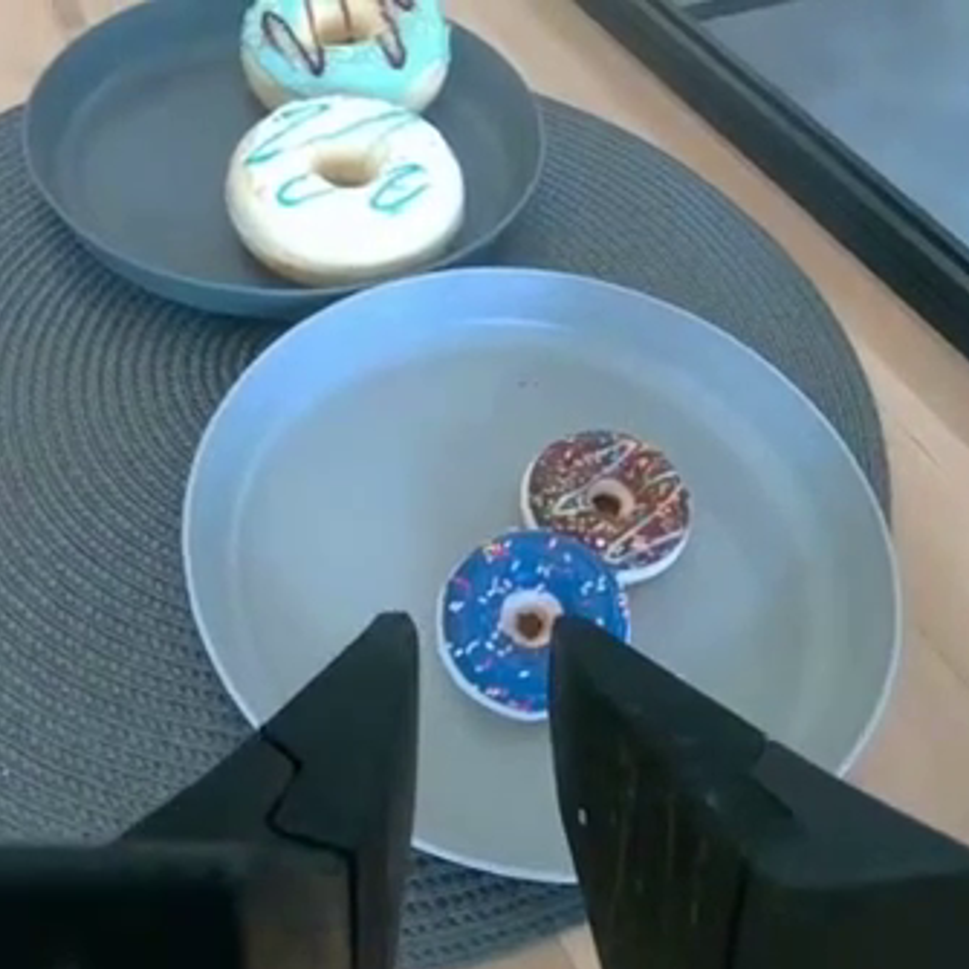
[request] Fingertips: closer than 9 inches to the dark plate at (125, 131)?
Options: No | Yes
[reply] No
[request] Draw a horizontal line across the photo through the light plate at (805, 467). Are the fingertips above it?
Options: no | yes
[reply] no
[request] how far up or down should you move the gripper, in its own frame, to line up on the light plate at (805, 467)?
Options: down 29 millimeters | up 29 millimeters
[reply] down 29 millimeters
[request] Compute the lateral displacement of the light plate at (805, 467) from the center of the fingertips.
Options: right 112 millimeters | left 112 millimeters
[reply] right 112 millimeters
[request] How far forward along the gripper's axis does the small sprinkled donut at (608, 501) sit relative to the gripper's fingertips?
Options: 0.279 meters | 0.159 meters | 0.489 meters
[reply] 0.159 meters
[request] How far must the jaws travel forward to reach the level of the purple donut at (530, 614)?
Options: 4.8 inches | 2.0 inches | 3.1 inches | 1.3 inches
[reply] 4.8 inches
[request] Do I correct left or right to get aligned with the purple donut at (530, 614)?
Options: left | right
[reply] right
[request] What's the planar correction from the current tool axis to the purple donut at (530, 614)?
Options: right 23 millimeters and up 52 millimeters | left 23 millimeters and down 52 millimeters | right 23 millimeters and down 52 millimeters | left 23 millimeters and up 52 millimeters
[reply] right 23 millimeters and down 52 millimeters
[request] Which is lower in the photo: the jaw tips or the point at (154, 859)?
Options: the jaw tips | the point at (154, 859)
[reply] the point at (154, 859)
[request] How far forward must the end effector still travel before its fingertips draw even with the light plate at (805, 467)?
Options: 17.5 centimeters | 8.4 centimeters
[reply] 17.5 centimeters
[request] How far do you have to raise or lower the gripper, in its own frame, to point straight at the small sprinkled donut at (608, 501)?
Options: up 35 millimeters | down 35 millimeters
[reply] down 35 millimeters
